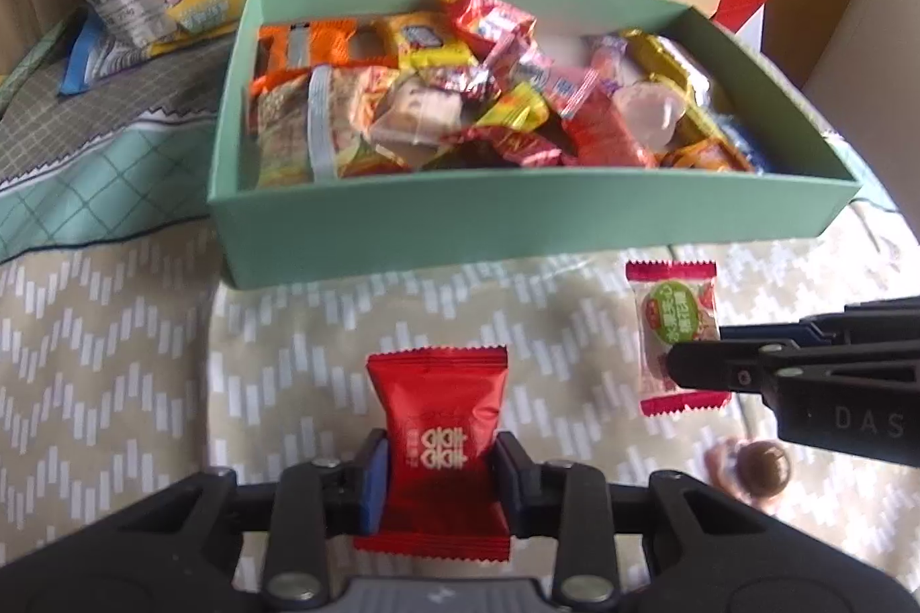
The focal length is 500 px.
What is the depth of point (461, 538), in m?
0.14
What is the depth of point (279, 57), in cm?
27.0
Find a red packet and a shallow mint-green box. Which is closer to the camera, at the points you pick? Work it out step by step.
Red packet: pixel (439, 398), depth: about 15.2 cm
Shallow mint-green box: pixel (424, 219), depth: about 19.4 cm
Comparison: 15.2 < 19.4
Closer to the camera: red packet
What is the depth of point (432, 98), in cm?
25.9
